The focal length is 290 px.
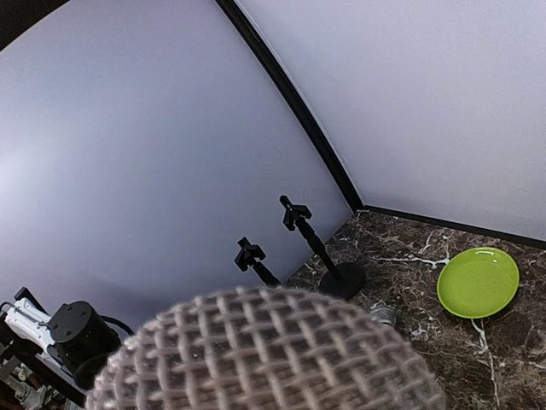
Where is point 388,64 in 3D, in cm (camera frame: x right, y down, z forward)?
(22.3, -25.5, 45.5)

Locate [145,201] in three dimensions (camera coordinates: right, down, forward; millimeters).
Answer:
(-278, -11, 639)

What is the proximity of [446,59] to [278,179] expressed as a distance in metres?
0.512

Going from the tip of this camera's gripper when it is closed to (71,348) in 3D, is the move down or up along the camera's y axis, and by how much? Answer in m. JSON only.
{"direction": "down", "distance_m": 0.083}

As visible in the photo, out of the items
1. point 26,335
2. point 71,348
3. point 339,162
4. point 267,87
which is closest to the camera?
point 71,348

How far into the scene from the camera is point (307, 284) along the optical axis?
700 mm

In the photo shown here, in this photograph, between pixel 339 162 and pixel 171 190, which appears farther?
pixel 339 162

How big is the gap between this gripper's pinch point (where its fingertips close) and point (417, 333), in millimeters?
438

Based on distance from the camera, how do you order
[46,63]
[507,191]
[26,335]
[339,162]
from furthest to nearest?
1. [339,162]
2. [46,63]
3. [507,191]
4. [26,335]

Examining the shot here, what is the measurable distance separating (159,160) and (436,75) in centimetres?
59.2

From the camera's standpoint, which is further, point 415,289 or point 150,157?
point 150,157

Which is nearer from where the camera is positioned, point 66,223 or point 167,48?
point 66,223

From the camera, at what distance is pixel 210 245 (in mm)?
716

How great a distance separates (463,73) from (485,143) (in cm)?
12.6

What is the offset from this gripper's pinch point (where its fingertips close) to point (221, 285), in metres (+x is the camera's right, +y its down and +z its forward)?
(-0.115, 0.157, 0.646)

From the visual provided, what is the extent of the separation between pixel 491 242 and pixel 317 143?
515mm

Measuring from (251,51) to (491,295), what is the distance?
763mm

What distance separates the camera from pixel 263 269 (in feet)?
1.732

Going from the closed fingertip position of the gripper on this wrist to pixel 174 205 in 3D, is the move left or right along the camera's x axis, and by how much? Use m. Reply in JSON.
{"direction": "left", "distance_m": 0.215}

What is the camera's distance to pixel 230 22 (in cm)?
66.5

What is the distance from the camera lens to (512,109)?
1.011 feet

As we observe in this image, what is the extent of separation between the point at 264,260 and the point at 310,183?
24.8 cm

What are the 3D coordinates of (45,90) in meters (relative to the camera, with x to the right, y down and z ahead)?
(-0.505, -0.263, 0.505)

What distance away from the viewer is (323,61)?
582mm

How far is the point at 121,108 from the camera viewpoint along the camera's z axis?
1.934ft

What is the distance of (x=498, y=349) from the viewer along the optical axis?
29.3 centimetres

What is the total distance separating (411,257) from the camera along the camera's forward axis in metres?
0.558
